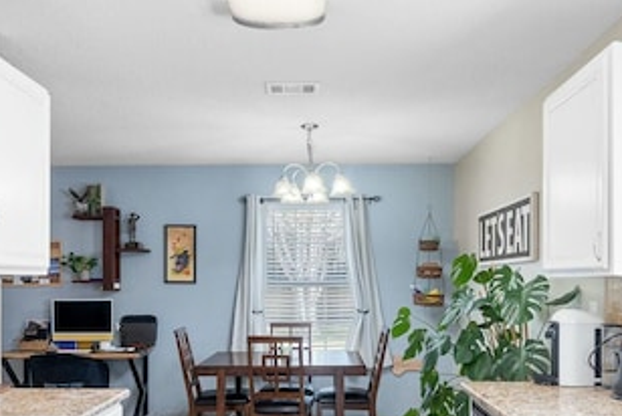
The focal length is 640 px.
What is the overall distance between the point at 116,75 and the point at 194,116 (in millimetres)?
835

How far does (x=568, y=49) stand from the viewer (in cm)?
315

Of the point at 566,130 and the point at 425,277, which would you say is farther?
the point at 425,277

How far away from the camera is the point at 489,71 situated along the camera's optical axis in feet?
11.3

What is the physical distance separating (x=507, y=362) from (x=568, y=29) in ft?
5.00

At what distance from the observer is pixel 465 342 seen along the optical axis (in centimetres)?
317

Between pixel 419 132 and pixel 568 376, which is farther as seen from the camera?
pixel 419 132

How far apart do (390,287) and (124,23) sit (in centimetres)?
371

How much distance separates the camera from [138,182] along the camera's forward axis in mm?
5992

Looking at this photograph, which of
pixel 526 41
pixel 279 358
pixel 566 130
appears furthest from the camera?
pixel 279 358

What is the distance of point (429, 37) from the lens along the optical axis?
300cm

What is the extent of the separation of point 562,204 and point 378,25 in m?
1.09

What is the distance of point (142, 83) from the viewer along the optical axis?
11.9 ft

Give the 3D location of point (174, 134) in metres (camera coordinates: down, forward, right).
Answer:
(-0.52, 4.78, -0.99)

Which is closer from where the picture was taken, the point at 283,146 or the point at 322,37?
the point at 322,37

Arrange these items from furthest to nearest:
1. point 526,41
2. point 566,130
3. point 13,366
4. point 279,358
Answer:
point 13,366, point 279,358, point 526,41, point 566,130

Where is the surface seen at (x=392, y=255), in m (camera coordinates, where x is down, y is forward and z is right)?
(0.46, 5.90, 0.76)

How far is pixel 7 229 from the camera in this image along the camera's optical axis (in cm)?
239

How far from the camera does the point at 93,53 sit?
318 centimetres

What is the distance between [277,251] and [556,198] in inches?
140

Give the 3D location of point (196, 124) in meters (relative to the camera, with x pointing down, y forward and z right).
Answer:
(-0.56, 4.49, -0.78)

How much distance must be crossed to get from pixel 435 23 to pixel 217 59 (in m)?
1.07

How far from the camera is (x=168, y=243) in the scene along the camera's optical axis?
591 cm
